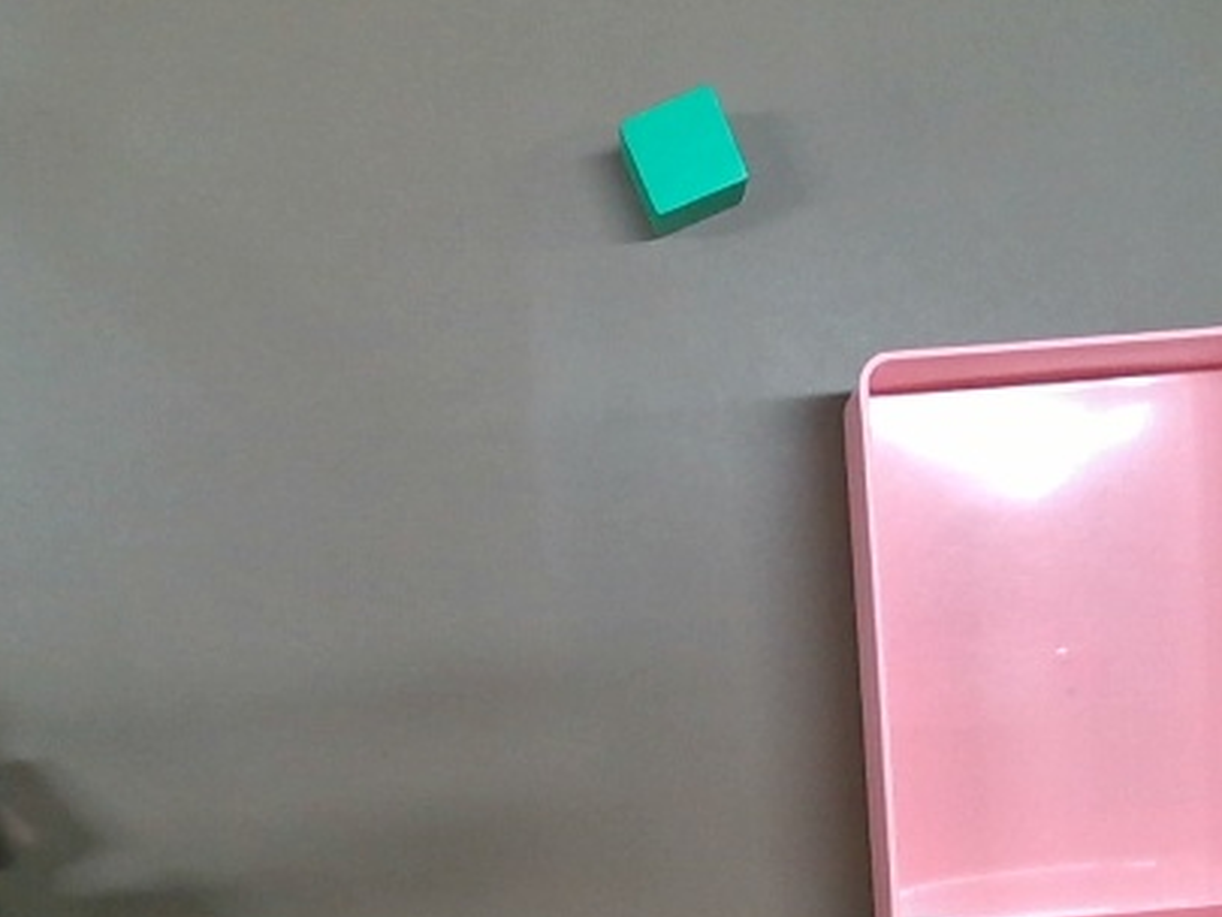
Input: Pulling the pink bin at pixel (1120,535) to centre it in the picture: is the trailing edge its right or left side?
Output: Right
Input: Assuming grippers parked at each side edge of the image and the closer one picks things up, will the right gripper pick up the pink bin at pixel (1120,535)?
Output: Yes
